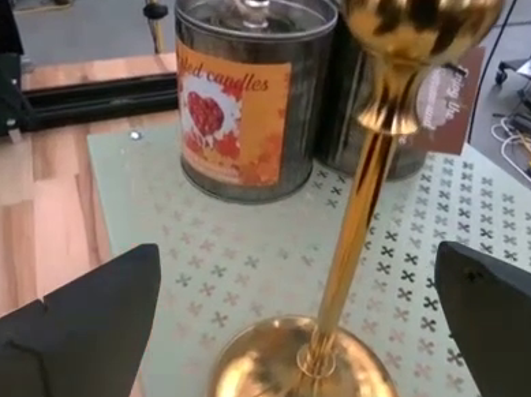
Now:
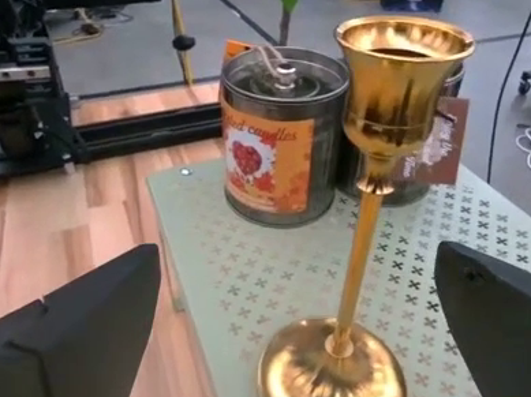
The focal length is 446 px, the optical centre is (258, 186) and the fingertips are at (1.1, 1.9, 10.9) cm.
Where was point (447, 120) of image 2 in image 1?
[456, 73]
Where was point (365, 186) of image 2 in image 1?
[374, 114]
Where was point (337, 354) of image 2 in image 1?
[314, 372]
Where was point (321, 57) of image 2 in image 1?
out of view
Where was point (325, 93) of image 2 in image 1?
[306, 31]
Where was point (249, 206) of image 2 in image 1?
[208, 176]
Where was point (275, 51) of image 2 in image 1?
out of view
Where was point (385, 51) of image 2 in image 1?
out of view
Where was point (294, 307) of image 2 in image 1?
[258, 303]
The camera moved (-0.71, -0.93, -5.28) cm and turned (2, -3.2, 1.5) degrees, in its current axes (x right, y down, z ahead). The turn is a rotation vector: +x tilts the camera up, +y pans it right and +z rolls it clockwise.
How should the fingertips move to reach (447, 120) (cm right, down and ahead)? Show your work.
Match in image 1: (456, 73)
Lens distortion: small
Without the rotation = (456, 73) rotated by (-2, 3.2, -1.5) degrees = (482, 81)
Parallax in y = 81 − 120 = -39 px
Pixels from centre = 81 − 186 = -105 px
Depth = (focal length × move down − pixels from centre × move ahead) ÷ parallax = (446 × (-0.93) − (-105) × (-5.28)) ÷ (-39) = (-414.78 − 554.4) ÷ (-39) = -969.18 ÷ (-39) = 24.9 cm
Right of the camera = (x − centre x) × depth ÷ focal length = (447 − 258) × 24.9 ÷ 446 = 10.6 cm
Down from the camera = (y − centre y) × depth ÷ focal length = (120 − 186) × 24.9 ÷ 446 = -3.7 cm
From the fingertips = (right, down, depth) − fingertips = (10.6, -3.7, 24.9) − (1.1, 1.9, 10.9) = (9.5, -5.6, 14.0) cm
Would closing now pinch that exact spot? no
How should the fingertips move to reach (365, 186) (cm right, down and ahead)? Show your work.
Match in image 1: (374, 114)
Lens distortion: small
Without the rotation = (374, 114) rotated by (-2, 3.2, -1.5) degrees = (399, 125)
Parallax in y = 125 − 186 = -61 px
Pixels from centre = 125 − 186 = -61 px
Depth = (focal length × move down − pixels from centre × move ahead) ÷ parallax = (446 × (-0.93) − (-61) × (-5.28)) ÷ (-61) = (-414.78 − 322.08) ÷ (-61) = -736.86 ÷ (-61) = 12.1 cm
Right of the camera = (x − centre x) × depth ÷ focal length = (365 − 258) × 12.1 ÷ 446 = 2.9 cm
Down from the camera = (y − centre y) × depth ÷ focal length = (186 − 186) × 12.1 ÷ 446 = 0.0 cm
From the fingertips = (right, down, depth) − fingertips = (2.9, 0.0, 12.1) − (1.1, 1.9, 10.9) = (1.8, -1.9, 1.2) cm
Would closing now pinch that exact spot? no
